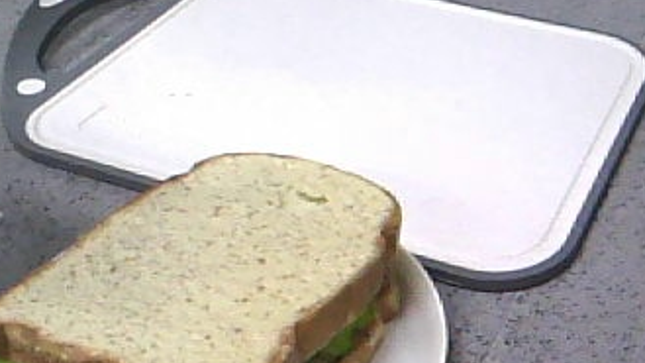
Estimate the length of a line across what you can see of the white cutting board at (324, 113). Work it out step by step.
Real span ≈ 35.6 cm
Opposite edges: (13, 47), (608, 174)
Apparent span = √((608 − 13)² + (174 − 47)²) = 608 px
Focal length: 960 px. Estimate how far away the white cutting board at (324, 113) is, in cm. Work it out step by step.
Depth = focal length × real span ÷ apparent span = 960 × 35.6 ÷ 608 = 56.2 cm
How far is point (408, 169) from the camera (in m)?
0.501
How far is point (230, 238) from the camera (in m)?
0.370
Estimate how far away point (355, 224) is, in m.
0.379
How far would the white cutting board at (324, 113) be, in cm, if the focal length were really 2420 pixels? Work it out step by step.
Depth = focal length × real span ÷ apparent span = 2420 × 35.6 ÷ 608 = 141.7 cm
